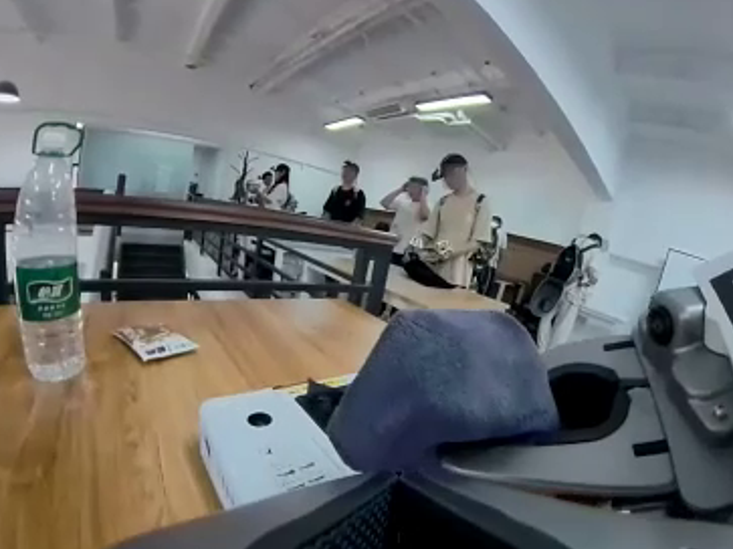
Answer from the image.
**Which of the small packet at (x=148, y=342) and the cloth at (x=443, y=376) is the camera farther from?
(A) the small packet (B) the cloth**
A

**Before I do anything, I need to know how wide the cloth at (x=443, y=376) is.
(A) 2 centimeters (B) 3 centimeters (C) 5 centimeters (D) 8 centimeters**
C

